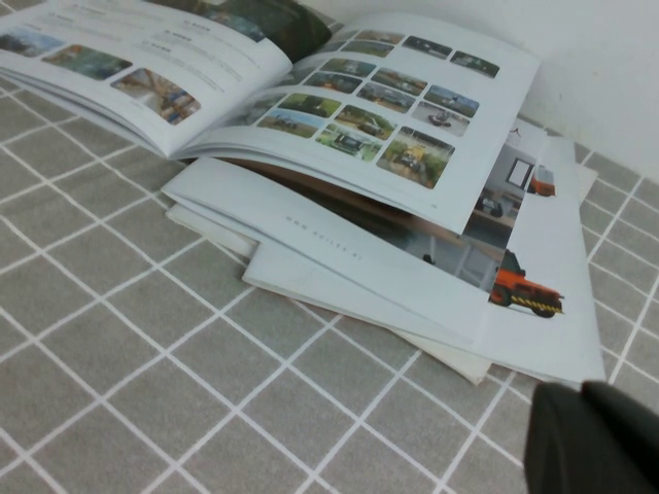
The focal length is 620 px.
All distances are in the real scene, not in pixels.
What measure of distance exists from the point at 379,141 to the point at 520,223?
0.415 ft

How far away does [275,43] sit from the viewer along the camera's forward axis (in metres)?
0.551

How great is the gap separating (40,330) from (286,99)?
24.1 cm

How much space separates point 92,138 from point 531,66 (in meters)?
0.385

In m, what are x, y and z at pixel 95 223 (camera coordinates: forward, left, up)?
(0.377, 0.140, 0.022)

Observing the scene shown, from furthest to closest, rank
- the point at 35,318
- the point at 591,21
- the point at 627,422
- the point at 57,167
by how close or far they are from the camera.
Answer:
1. the point at 591,21
2. the point at 57,167
3. the point at 35,318
4. the point at 627,422

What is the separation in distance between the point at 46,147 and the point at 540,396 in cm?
38.6

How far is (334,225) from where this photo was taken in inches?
15.92

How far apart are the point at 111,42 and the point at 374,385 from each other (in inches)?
13.37

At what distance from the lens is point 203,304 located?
1.161ft

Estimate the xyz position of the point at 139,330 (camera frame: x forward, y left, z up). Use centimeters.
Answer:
(33.3, 10.0, -3.7)

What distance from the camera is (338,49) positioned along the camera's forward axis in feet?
1.756

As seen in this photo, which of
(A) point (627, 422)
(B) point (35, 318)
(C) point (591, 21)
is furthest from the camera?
(C) point (591, 21)

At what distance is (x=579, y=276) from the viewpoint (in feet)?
1.418

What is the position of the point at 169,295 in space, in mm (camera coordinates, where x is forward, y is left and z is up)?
(353, 89, -20)

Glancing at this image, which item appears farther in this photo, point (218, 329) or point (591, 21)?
point (591, 21)

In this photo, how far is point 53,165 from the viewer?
15.87 inches

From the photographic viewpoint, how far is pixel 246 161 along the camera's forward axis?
42.7cm

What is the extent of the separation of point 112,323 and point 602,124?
1.541ft

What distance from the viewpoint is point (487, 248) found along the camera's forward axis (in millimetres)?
434

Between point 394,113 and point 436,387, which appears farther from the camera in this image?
point 394,113

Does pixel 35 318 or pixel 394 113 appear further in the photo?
pixel 394 113

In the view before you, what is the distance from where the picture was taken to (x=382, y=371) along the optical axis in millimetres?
349
